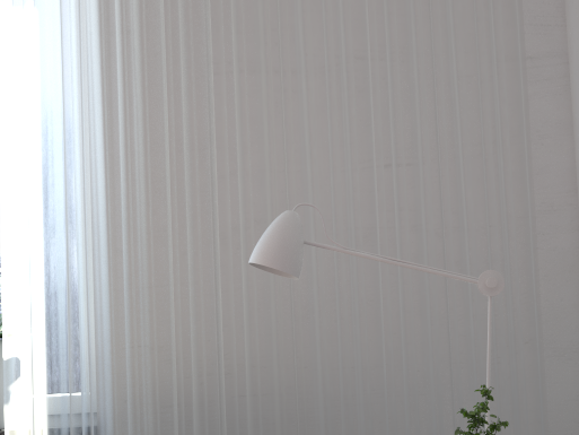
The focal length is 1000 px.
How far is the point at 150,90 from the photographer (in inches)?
97.7

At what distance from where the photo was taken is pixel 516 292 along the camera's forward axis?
2374 millimetres

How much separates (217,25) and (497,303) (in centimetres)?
96

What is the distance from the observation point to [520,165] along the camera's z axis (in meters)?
2.41

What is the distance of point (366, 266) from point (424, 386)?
320 millimetres

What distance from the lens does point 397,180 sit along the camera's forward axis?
8.03 feet

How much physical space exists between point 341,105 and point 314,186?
206mm

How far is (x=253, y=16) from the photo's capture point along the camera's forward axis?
98.6 inches

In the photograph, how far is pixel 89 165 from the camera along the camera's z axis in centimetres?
246

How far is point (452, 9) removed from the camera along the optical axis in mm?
2514

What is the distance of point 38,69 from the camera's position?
250 cm

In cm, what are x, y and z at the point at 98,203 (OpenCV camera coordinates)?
(-45, -3, 245)

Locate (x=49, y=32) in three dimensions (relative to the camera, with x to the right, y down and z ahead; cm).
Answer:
(-57, -44, 253)

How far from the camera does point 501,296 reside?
2.36m

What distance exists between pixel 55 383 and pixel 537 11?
150 cm

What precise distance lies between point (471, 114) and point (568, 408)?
0.76 metres

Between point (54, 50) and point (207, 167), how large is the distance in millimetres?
468

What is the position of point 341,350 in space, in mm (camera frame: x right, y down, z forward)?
(123, 317, 2369)
